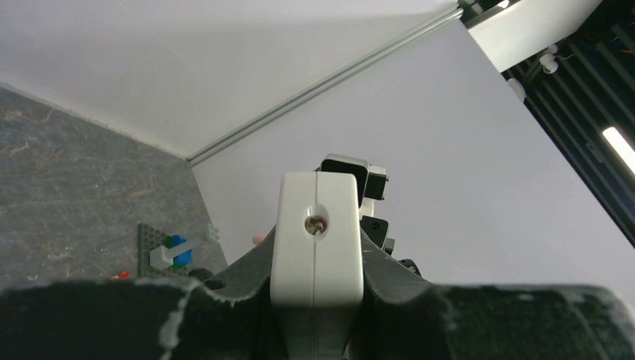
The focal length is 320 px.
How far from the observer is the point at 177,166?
3.039ft

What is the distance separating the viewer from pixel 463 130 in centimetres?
88.8

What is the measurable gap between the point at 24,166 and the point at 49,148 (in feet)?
0.218

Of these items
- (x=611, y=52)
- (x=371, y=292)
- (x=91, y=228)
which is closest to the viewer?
(x=371, y=292)

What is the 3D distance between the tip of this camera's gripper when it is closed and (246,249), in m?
0.850

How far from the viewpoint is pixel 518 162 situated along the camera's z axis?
0.839 metres

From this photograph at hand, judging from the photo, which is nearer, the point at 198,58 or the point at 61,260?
the point at 61,260

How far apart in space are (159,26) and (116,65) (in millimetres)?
121

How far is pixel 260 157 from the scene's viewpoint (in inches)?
39.53

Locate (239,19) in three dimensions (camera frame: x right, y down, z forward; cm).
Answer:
(-17.2, -33.0, 66.1)

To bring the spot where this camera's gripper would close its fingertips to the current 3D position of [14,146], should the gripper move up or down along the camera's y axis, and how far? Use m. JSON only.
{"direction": "up", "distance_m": 0.072}

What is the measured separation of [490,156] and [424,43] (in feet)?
1.276

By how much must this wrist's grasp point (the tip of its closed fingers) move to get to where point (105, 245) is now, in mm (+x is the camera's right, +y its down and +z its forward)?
(-378, 95, 411)

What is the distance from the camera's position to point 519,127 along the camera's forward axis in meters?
0.858

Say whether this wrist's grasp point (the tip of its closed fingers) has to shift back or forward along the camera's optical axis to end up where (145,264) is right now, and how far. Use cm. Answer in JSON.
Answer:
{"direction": "forward", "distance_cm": 46.7}

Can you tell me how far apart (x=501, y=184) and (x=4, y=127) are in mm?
1023

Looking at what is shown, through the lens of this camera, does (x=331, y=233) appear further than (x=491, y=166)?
No

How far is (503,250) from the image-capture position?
2.637 ft

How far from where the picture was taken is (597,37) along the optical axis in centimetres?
191.7

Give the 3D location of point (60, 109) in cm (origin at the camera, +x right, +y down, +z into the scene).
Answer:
(-50.7, -13.6, 61.7)

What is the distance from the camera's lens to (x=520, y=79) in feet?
8.525

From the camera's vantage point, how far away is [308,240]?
0.238ft

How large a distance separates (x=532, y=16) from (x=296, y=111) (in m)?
1.358

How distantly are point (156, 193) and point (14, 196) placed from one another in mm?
316

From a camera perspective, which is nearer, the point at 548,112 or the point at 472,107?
the point at 472,107

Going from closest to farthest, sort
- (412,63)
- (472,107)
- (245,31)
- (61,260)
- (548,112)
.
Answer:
(61,260)
(245,31)
(472,107)
(412,63)
(548,112)

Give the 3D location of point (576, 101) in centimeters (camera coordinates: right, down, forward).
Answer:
(174.8, -53.9, 219.0)
